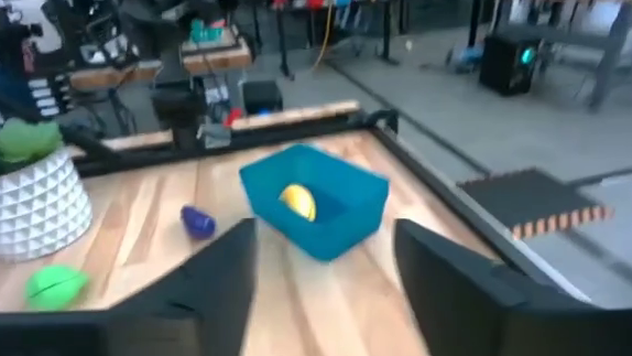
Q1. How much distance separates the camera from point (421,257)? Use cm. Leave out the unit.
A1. 8.9

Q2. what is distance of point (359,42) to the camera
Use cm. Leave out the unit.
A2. 492.2

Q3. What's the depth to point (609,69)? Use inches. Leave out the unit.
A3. 117.0

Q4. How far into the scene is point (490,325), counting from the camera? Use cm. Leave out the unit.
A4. 6.4

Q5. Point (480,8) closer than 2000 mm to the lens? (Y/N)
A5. N

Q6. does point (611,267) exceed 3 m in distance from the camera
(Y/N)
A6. N

